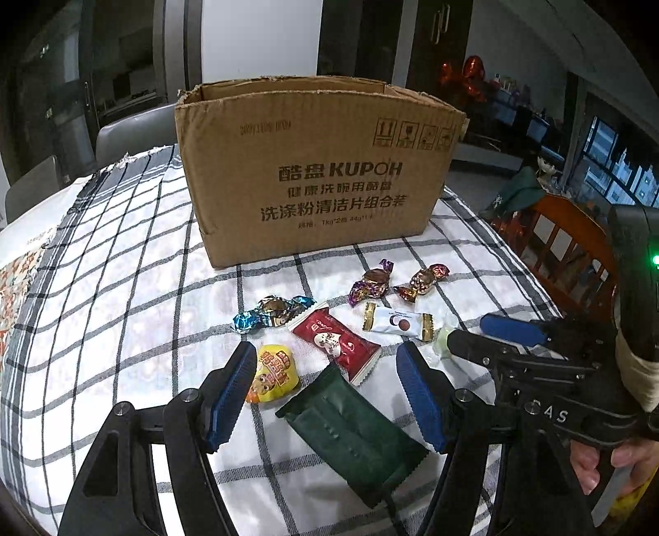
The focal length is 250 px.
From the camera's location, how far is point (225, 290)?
8.24 inches

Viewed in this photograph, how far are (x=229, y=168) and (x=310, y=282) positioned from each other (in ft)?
0.385

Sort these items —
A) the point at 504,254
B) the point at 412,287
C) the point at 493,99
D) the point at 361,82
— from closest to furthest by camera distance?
the point at 412,287, the point at 361,82, the point at 504,254, the point at 493,99

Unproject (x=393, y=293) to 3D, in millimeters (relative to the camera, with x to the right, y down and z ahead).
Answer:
(60, 11, 221)

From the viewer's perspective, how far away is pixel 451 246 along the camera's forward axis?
0.897 feet

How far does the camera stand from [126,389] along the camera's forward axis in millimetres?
137

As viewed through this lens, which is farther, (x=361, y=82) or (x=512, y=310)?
(x=361, y=82)

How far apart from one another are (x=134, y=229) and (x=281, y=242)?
0.220 metres

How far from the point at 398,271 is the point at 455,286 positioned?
6.2cm

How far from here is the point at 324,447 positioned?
0.128 meters

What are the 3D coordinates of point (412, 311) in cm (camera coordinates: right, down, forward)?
(7.4, 2.7, 20.9)

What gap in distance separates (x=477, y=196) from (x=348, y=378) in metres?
2.482

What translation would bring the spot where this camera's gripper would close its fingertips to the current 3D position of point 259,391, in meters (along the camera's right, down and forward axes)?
(-0.042, 0.034, 0.013)

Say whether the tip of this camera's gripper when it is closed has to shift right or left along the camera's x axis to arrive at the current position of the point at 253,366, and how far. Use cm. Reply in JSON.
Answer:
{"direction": "left", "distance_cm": 3.4}

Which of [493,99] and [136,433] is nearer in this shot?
[136,433]

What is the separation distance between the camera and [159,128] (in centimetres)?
47.1

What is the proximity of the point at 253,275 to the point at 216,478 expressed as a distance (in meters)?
0.170

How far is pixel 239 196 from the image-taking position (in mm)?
172

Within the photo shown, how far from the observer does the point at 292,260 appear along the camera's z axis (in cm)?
23.8

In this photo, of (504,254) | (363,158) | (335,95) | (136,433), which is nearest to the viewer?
(136,433)

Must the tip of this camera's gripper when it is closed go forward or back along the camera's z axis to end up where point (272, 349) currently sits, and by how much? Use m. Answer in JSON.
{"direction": "forward", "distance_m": 0.032}

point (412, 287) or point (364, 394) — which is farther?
point (412, 287)

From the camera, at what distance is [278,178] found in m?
0.171

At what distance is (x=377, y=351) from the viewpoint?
0.176 metres

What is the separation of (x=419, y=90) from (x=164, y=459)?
279.5 cm

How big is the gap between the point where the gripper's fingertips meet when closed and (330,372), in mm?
39

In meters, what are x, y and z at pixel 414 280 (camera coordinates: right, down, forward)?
(0.077, 0.000, 0.213)
